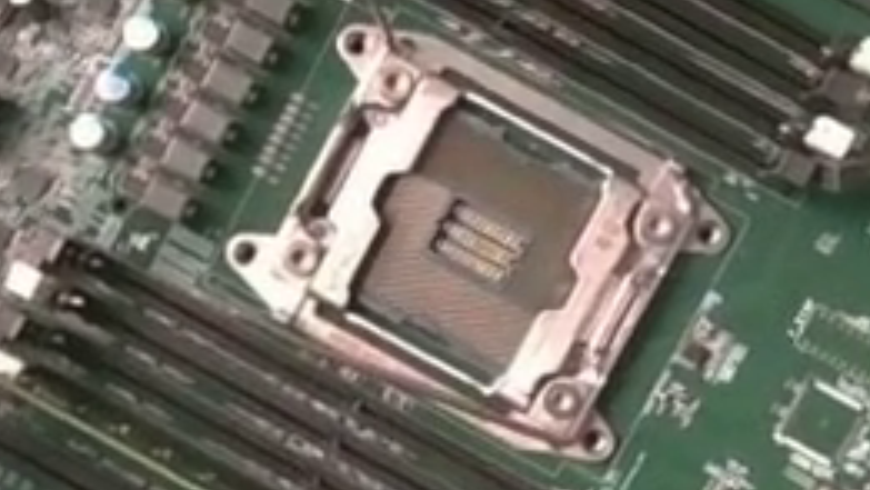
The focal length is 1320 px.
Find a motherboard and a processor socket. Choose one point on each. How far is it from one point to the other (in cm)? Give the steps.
Motherboard: pixel (355, 358), depth: about 30.5 cm
Processor socket: pixel (481, 241), depth: about 31.1 cm
Difference in the image plane: about 4.1 cm
Depth difference = 31.1 - 30.5 = 0.6 cm
Straight-line distance = sqrt(difference in the image plane^2 + depth difference^2) = sqrt(4.1^2 + 0.6^2) = 4.1 cm
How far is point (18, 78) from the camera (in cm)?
31.5
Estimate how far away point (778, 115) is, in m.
0.304
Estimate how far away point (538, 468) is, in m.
0.315
